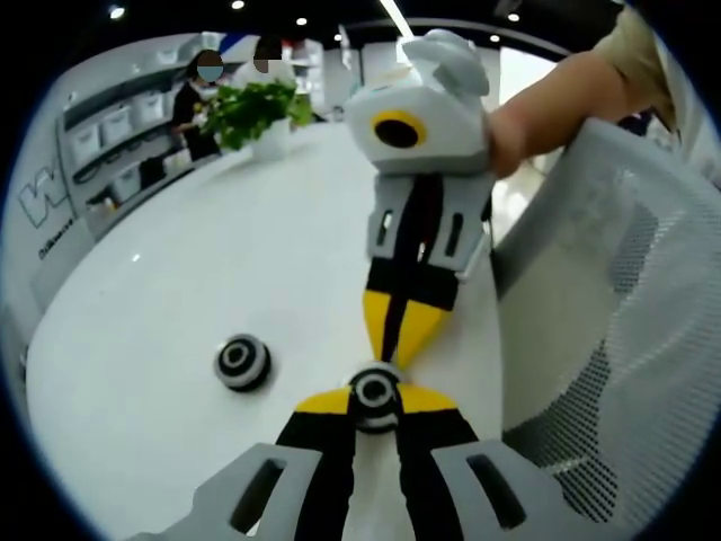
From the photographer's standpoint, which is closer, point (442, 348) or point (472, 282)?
point (442, 348)

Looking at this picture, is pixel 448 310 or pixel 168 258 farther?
pixel 168 258

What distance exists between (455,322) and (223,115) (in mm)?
798

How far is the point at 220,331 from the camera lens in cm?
17.9

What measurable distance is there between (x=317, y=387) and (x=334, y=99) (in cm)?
498.9

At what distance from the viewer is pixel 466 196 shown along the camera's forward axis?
12.3 cm

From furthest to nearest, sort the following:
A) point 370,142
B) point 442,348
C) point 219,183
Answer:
point 219,183
point 442,348
point 370,142

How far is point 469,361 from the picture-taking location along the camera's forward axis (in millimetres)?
150

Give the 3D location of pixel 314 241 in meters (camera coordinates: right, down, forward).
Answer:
(-0.063, -0.042, 0.271)

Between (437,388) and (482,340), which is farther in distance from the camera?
(482,340)

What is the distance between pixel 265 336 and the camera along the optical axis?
17.6 cm

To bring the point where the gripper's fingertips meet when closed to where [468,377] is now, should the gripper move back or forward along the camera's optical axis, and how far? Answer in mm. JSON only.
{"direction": "forward", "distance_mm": 26}

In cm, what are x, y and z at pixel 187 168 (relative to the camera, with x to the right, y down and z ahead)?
(-169.4, -102.0, 158.8)

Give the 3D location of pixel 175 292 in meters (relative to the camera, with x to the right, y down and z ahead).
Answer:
(-0.234, 0.018, 0.219)

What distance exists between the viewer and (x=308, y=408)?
0.083 m

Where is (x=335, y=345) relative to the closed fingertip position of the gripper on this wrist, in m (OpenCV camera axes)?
(-0.028, -0.009, 0.053)

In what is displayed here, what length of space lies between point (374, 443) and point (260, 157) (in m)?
0.809

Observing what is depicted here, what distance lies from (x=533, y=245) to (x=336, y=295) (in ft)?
0.649

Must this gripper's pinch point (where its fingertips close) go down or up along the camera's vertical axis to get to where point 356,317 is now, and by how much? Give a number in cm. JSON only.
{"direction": "up", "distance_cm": 2.7}

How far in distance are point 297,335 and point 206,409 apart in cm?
9.6

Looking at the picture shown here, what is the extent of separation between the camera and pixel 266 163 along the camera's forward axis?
2.062 ft

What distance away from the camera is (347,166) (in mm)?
500

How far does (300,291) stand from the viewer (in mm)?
212

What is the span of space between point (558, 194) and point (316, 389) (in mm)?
262

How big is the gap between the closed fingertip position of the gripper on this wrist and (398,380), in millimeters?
18

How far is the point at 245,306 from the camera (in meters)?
0.201

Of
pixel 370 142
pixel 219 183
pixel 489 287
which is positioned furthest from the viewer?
pixel 219 183
